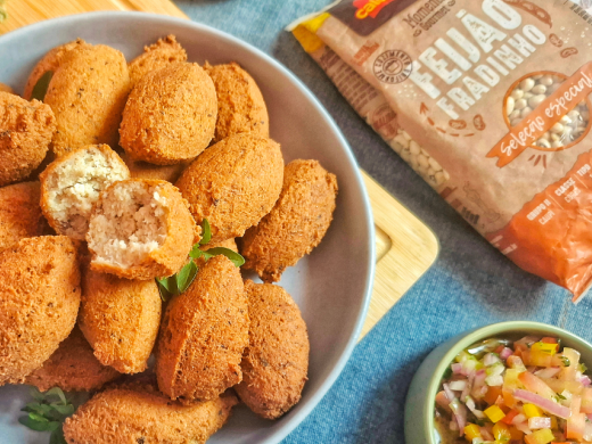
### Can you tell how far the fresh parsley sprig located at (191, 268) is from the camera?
Around 342 mm

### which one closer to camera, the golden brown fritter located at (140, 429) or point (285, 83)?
The golden brown fritter located at (140, 429)

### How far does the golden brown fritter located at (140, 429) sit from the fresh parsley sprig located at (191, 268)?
Around 85 mm

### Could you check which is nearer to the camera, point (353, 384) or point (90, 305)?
Point (90, 305)

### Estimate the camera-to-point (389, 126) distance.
Around 456 mm

